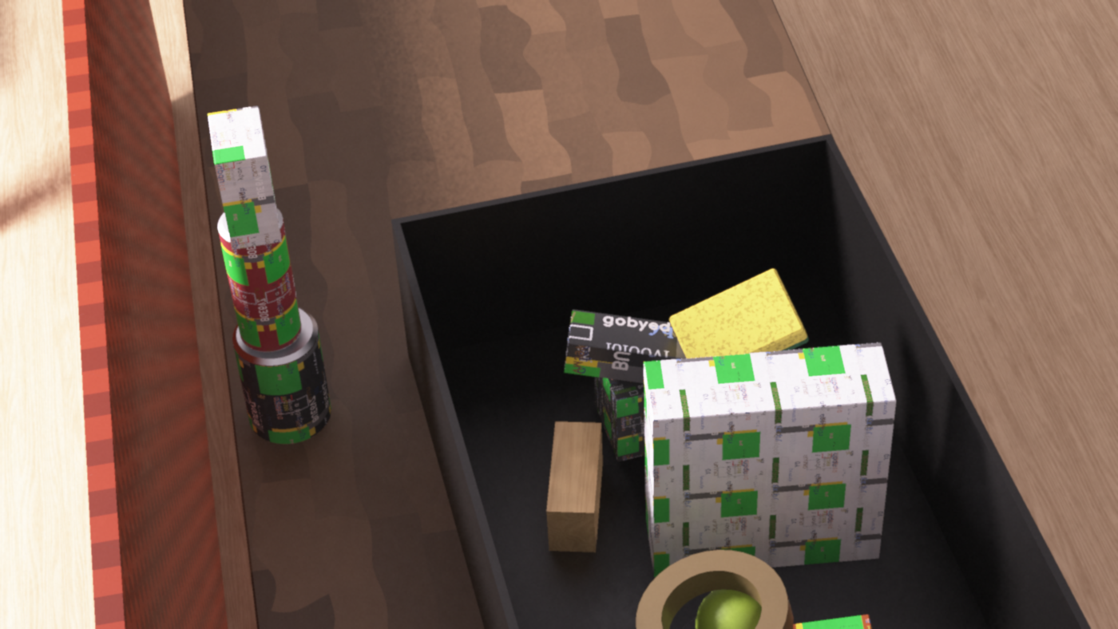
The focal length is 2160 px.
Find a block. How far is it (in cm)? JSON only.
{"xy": [575, 487], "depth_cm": 179.6}
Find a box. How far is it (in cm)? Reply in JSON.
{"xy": [768, 454], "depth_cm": 169.1}
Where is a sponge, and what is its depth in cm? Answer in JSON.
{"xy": [741, 321], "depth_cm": 177.5}
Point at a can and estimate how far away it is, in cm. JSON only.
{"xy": [285, 386], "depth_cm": 185.7}
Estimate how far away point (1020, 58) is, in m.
3.219
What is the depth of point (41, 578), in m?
2.596
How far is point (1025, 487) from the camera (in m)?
2.638
